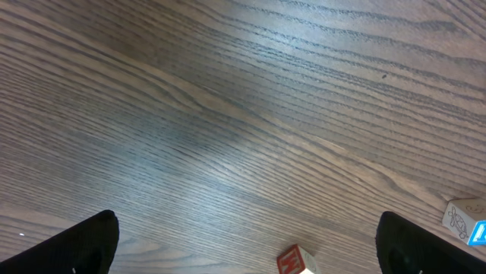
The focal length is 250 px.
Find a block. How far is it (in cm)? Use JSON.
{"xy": [296, 262], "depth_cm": 24.3}
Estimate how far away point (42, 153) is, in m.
0.19
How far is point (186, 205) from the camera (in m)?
0.22
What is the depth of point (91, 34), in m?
0.16
